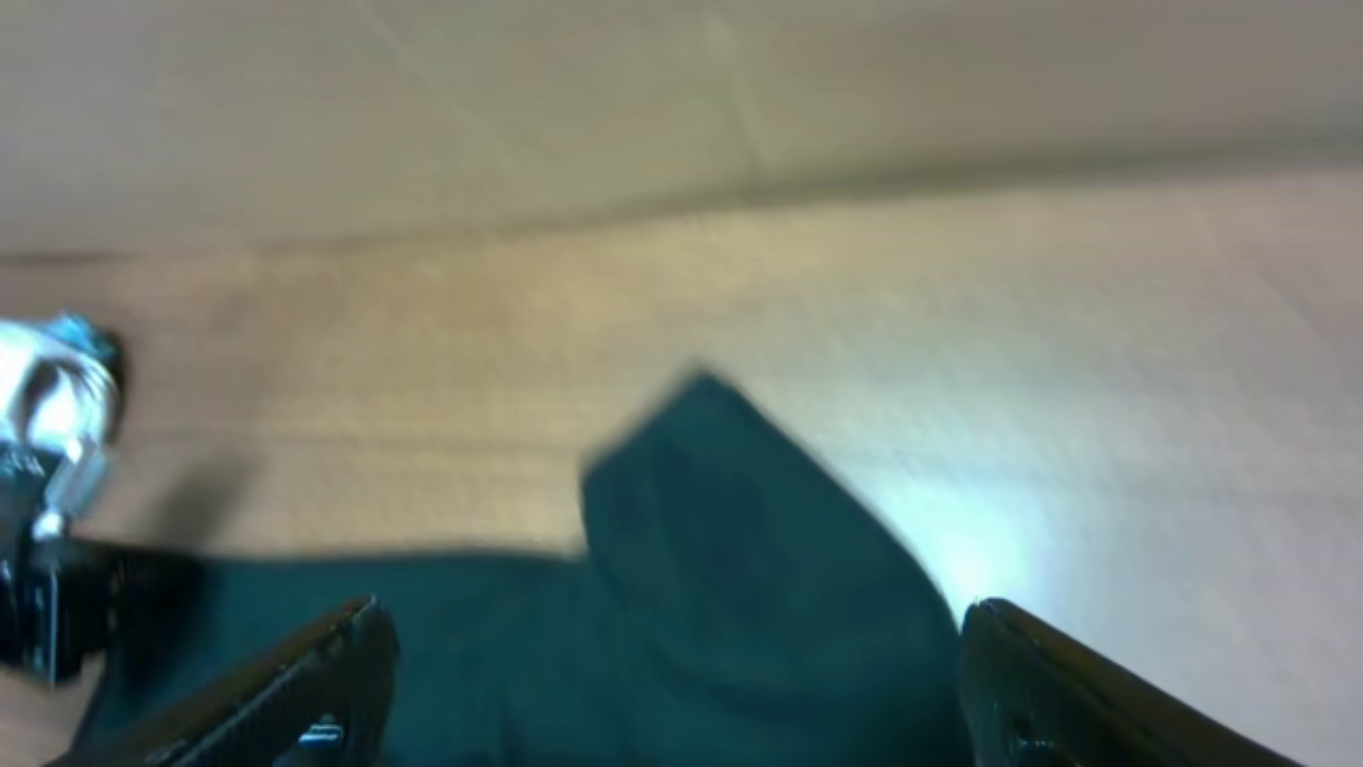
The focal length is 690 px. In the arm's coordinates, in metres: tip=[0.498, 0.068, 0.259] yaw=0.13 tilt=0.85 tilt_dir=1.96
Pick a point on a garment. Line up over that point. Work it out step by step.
Garment: at (735, 640)
Where the gripper would land: (833, 656)
Offset right in the image ≈ -0.048 m
Offset up in the image ≈ 0.007 m
Image right, in the arm's axes = (cos(yaw), sin(yaw)) = (cos(0.13), sin(0.13)) = (0.992, 0.130)
Image up, in the arm's axes = (-sin(yaw), cos(yaw)) = (-0.130, 0.992)
Move = offset right × image right + offset up × image up = -0.048 × (0.992, 0.130) + 0.007 × (-0.130, 0.992) = (-0.049, 0.001) m
Goal = tip + move = (0.498, 0.068) + (-0.049, 0.001) = (0.449, 0.069) m
Distance to move = √((-0.049)² + 0.001²) = 0.049 m
Already lined up (within 0.02 m)? 0.049 ≥ 0.02, so no
